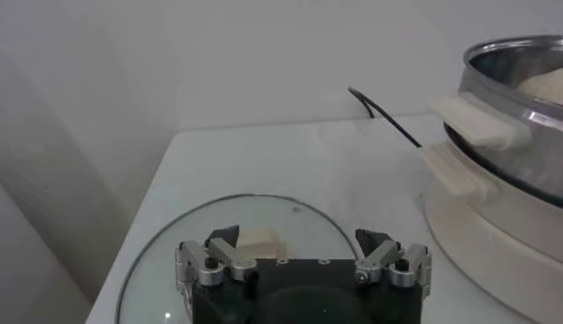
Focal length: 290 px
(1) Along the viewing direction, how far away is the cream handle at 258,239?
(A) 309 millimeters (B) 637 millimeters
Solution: (A) 309 millimeters
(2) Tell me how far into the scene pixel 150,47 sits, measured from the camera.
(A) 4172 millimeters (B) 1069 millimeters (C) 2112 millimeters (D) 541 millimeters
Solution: (D) 541 millimeters
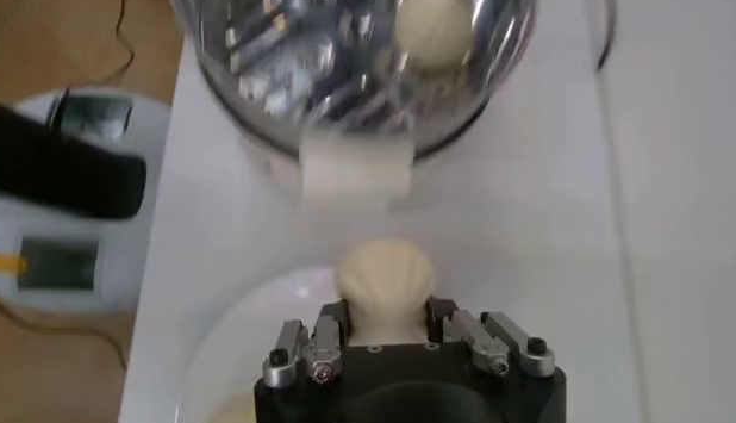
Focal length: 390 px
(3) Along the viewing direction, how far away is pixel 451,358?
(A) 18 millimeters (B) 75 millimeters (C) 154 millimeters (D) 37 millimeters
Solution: (C) 154 millimeters
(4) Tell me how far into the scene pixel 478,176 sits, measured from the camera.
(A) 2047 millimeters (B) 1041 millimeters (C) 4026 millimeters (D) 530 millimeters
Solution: (D) 530 millimeters
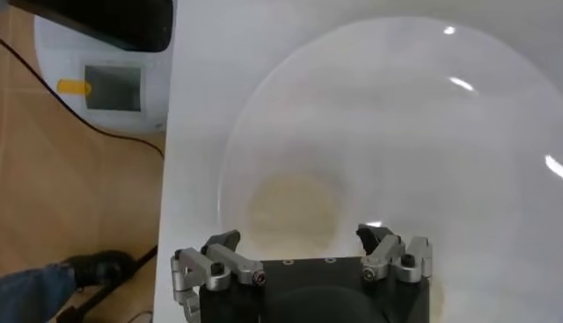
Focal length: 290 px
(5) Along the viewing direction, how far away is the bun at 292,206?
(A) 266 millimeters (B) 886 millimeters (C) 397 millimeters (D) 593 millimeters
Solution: (A) 266 millimeters
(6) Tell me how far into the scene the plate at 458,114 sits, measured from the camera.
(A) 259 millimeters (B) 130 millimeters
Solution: (A) 259 millimeters
